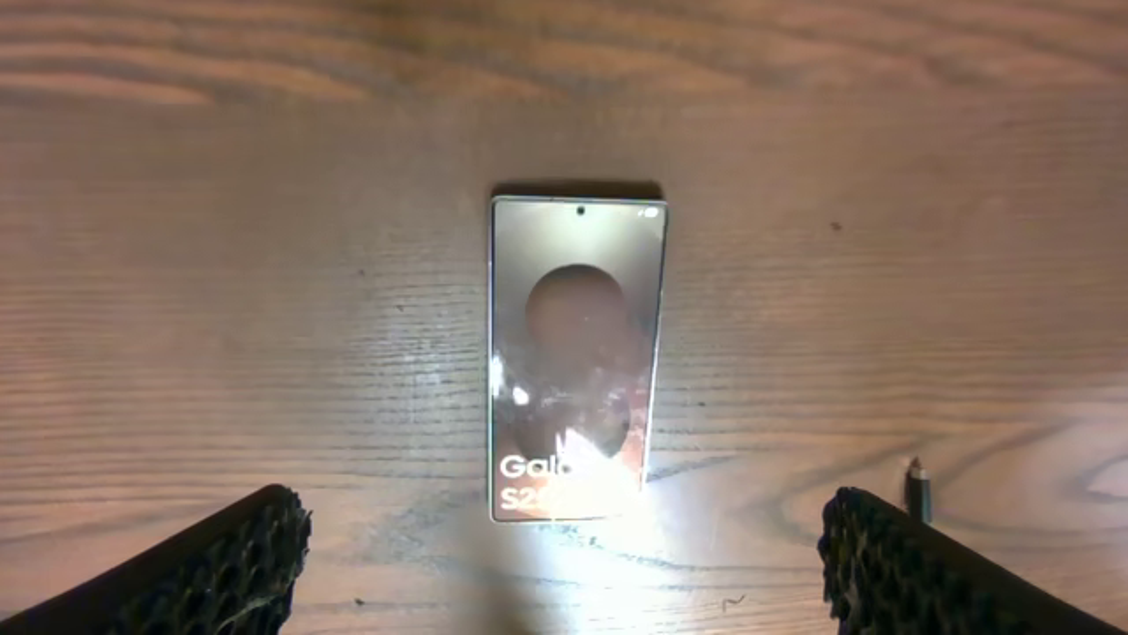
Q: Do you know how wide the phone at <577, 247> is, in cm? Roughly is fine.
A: roughly 8 centimeters
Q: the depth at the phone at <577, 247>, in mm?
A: That's 247 millimeters.
